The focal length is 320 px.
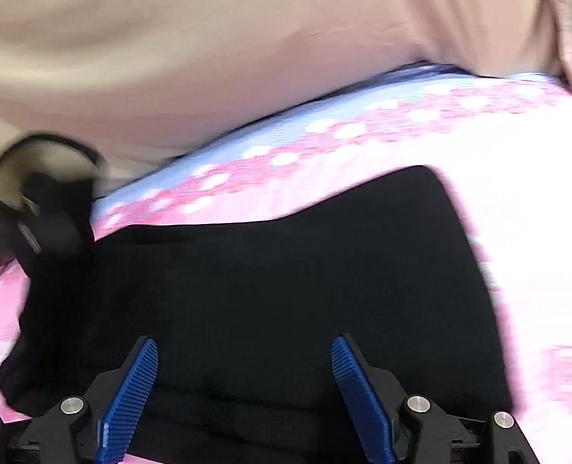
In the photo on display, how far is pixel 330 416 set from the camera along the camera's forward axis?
119 mm

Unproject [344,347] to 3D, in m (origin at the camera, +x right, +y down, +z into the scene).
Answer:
(0.021, 0.040, 0.104)

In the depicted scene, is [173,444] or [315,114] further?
[315,114]

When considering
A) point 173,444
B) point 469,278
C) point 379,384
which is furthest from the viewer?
point 469,278

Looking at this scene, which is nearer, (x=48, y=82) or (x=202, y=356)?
(x=202, y=356)

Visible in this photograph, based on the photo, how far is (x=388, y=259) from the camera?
0.17 metres

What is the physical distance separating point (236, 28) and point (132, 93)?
0.555 ft

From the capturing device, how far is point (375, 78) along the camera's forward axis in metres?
0.44

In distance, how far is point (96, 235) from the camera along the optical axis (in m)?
0.43

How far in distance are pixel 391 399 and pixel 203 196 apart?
34.4cm

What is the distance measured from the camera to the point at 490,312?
0.13 metres

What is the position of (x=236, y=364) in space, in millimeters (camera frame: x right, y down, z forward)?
(-24, 67, 151)

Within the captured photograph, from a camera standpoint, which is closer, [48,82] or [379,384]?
[379,384]

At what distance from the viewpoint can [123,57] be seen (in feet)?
1.09

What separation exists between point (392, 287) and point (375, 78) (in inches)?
15.49

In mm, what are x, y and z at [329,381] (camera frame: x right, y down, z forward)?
(21, 66, 131)

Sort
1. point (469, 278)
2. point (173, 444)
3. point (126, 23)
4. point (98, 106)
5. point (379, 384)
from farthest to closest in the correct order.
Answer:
1. point (98, 106)
2. point (126, 23)
3. point (469, 278)
4. point (173, 444)
5. point (379, 384)

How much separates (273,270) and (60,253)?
0.12 m

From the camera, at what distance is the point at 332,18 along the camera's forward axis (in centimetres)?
33.3

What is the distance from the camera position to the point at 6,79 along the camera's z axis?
0.32m

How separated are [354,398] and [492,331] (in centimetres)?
8.6

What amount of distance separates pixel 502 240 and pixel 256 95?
14.36 inches

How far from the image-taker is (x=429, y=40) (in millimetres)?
362
